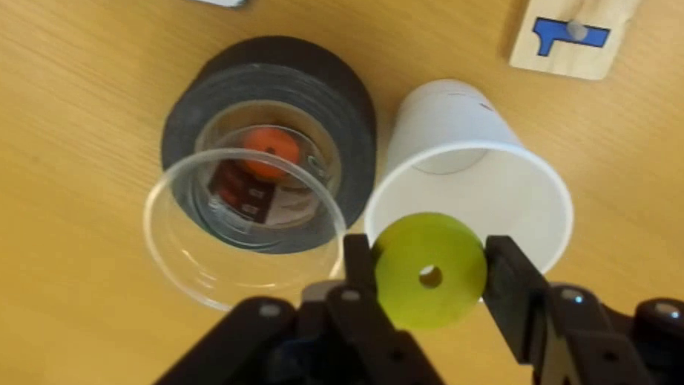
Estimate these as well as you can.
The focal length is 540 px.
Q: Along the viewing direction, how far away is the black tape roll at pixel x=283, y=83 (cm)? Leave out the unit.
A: 27
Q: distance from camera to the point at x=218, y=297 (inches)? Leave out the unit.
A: 11
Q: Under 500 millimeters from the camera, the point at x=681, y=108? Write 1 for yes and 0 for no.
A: 1
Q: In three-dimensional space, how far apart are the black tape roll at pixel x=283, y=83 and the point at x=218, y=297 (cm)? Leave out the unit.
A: 11
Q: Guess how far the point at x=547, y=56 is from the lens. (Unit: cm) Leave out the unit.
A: 30
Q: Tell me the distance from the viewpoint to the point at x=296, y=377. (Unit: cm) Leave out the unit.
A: 12
